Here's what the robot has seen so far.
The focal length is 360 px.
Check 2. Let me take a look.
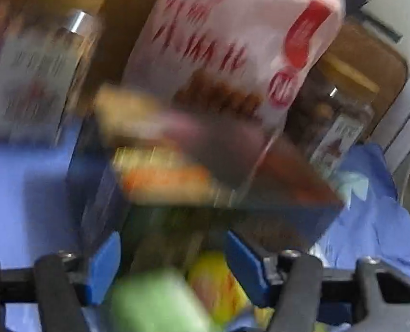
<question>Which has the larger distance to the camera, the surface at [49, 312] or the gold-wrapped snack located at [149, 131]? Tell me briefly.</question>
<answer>The gold-wrapped snack located at [149, 131] is deeper.</answer>
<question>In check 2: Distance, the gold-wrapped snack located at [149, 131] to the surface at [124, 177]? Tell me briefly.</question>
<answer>About 0.064 meters, straight-line.</answer>
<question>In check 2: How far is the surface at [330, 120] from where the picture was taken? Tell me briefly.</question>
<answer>I'd estimate 0.431 meters.</answer>
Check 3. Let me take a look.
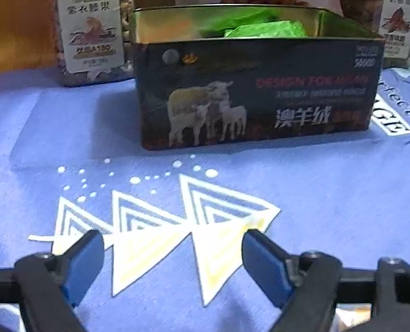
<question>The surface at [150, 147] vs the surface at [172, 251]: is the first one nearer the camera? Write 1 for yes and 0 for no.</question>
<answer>0</answer>
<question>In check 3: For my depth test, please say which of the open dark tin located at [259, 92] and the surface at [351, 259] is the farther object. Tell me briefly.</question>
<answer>The open dark tin located at [259, 92] sits farther back.</answer>
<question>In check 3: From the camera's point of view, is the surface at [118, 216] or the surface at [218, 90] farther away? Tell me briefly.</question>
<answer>The surface at [218, 90] is more distant.</answer>
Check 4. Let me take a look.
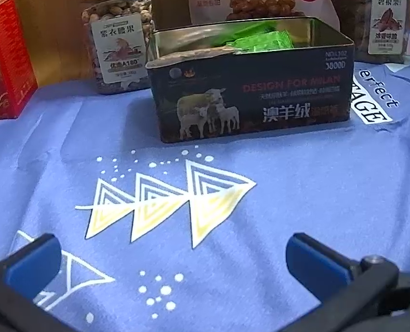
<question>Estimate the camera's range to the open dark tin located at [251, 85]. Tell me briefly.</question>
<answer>I'd say 0.327 meters.</answer>
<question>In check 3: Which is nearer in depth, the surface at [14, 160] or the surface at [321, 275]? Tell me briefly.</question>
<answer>Going with the surface at [321, 275].</answer>
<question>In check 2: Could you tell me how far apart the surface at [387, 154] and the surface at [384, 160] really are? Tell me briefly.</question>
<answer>roughly 0.051 meters</answer>
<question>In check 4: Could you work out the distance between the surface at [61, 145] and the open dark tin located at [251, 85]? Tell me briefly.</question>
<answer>My estimate is 0.205 meters.</answer>
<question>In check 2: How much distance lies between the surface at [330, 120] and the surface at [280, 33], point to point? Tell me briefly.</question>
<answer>That's roughly 0.133 meters.</answer>
